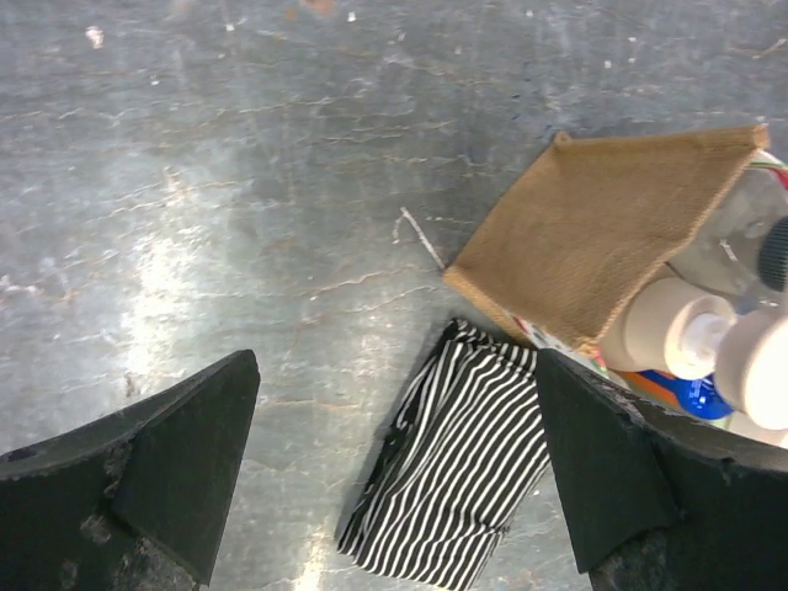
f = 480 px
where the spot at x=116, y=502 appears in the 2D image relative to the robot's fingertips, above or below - Below.
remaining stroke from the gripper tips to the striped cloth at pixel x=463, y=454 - 0.058 metres.
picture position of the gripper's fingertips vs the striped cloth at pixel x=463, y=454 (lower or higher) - Higher.
